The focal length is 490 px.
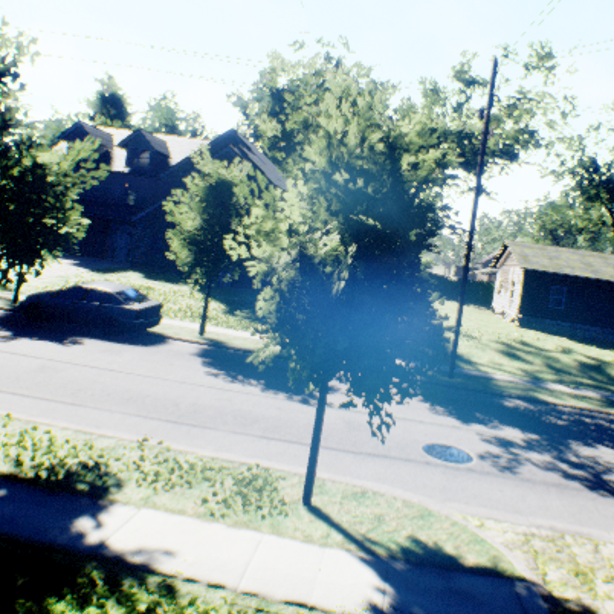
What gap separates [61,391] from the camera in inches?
477

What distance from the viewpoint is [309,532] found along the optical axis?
730cm

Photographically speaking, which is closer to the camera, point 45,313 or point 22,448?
point 22,448

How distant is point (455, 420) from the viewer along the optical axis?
1339cm

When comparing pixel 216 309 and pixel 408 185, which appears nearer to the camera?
pixel 408 185

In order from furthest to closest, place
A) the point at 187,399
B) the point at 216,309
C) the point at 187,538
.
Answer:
the point at 216,309 → the point at 187,399 → the point at 187,538

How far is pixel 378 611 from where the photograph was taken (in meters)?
5.89

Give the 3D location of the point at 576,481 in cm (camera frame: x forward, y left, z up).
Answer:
(1021, -568, -362)

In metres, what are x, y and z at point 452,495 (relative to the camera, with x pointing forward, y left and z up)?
(9.02, -2.66, -3.33)

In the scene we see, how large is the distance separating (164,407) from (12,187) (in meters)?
5.54

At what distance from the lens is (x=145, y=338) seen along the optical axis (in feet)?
61.5

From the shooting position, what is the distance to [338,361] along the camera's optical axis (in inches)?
285

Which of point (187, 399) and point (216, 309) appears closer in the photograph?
point (187, 399)

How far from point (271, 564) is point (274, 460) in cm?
322

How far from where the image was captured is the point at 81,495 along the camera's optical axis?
7.67 metres

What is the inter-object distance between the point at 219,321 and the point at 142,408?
12.4 m

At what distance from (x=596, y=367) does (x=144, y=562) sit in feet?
75.0

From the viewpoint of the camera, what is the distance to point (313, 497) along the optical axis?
8.28m

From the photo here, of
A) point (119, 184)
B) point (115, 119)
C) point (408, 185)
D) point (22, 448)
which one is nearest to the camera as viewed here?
point (408, 185)

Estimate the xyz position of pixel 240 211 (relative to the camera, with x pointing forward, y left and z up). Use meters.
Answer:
(20.27, 2.66, 4.03)

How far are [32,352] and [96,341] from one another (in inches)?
94.0

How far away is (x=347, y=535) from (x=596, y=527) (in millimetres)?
4498

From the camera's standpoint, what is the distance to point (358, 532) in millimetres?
7417
